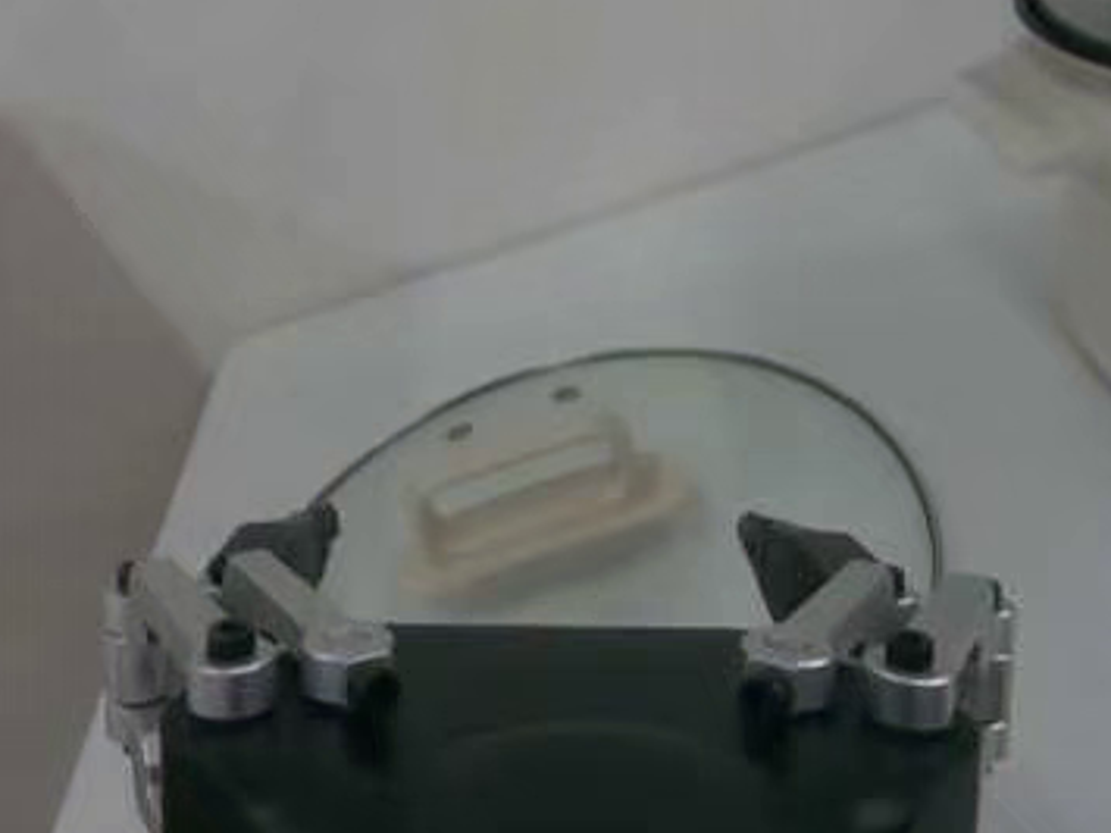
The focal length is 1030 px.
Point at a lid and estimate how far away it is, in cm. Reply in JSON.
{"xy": [542, 512], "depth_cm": 38.9}
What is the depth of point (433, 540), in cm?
39.2
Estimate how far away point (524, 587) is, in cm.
40.6
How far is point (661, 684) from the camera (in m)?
0.156
